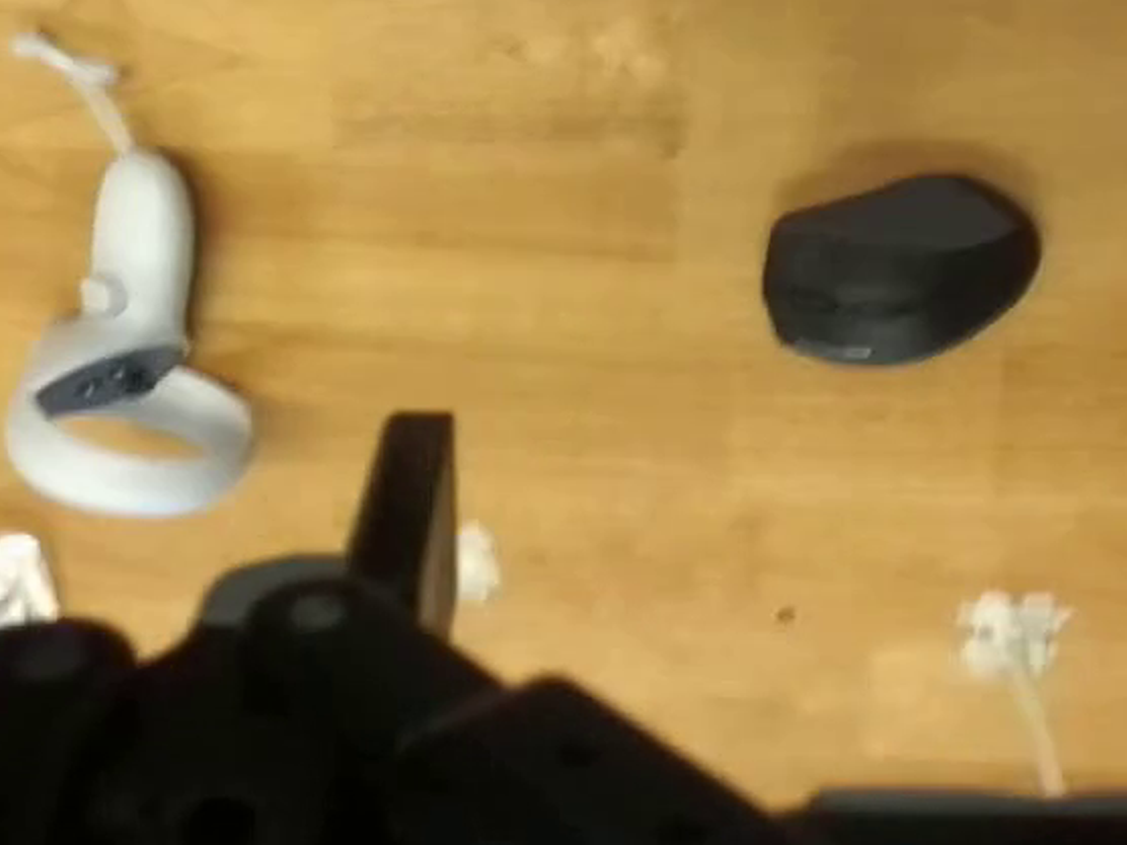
If the white controller is going to bump into the mouse by moving sideways, it has to move which way in the picture, left or right? -> right
Would it be wrong to say the white controller is in the left half of the picture? -> no
